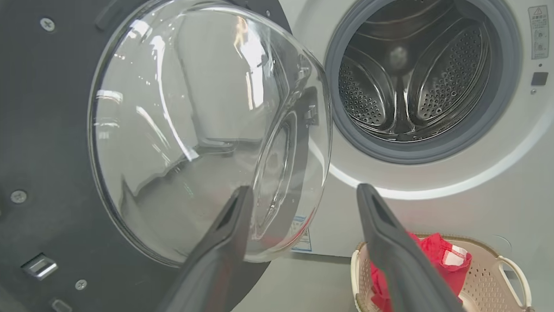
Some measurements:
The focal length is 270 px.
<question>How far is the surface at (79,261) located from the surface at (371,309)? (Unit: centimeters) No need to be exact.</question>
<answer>It comes to 42 centimeters.</answer>
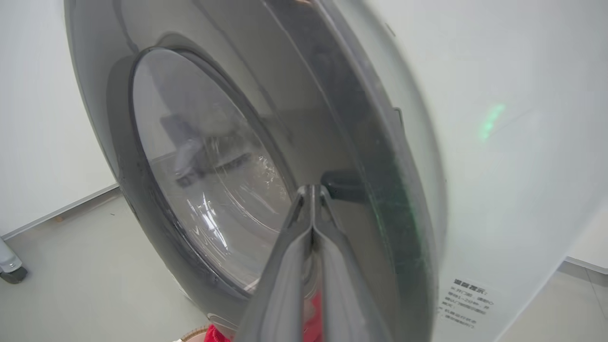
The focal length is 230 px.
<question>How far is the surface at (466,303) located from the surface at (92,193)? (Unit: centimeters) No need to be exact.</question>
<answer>It comes to 113 centimeters.</answer>
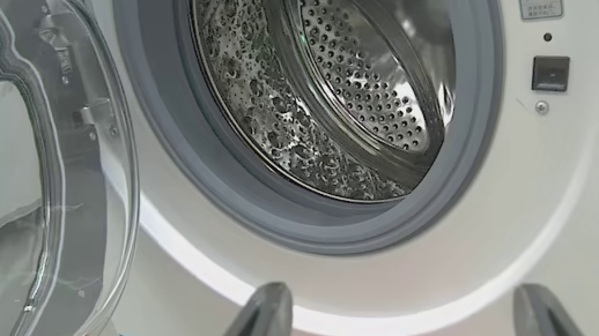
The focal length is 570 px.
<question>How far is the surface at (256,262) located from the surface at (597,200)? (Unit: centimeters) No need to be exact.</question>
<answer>It comes to 30 centimeters.</answer>
